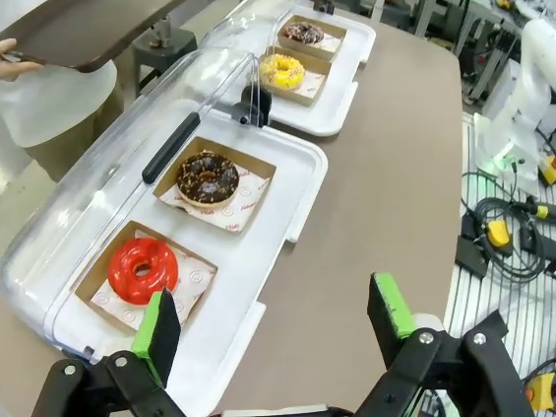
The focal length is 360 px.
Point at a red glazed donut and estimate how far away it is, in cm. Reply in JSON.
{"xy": [144, 266], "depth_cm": 44.5}
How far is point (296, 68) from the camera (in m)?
0.686
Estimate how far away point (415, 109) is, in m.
0.689
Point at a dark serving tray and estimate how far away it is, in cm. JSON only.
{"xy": [89, 23], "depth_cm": 53.2}
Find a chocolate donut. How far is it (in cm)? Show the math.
Location: (207, 180)
Opposite edges: (178, 169), (235, 191)
Size in the image = sqrt((235 - 178)^2 + (191 - 169)^2) = 61 px
Physical size: about 9.1 cm
Distance = focal length * physical size / size in the image = 360 * 9.1 / 61 = 53.7 cm
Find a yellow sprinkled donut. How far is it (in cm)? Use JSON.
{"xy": [281, 71], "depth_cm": 67.1}
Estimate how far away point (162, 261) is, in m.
0.435
